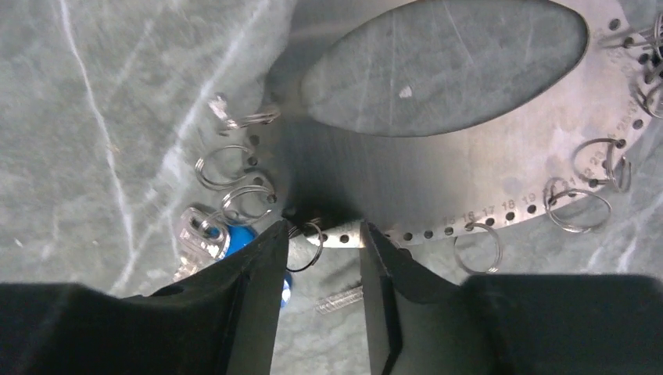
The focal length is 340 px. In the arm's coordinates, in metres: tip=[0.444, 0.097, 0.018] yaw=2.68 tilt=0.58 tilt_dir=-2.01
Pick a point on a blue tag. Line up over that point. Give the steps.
Blue tag: at (235, 239)
Going straight down, the gripper lands at: (325, 223)
Gap right in the image ~ -0.040 m
Gap up in the image ~ -0.008 m
Image right, in the arm's axes = (cos(yaw), sin(yaw)) = (cos(2.68), sin(2.68)) = (-0.895, 0.445)
Image up, in the arm's axes = (-sin(yaw), cos(yaw)) = (-0.445, -0.895)
Move = gap right * image right + gap up * image up = -0.040 * (-0.895, 0.445) + (-0.008) * (-0.445, -0.895) = (0.039, -0.011) m
New position = tip + move = (0.444, 0.097) + (0.039, -0.011) = (0.483, 0.086) m
Length of the move = sqrt(0.039**2 + (-0.011)**2) = 0.041 m
Lined up before moving (within 0.02 m)? 0.041 >= 0.02, so no
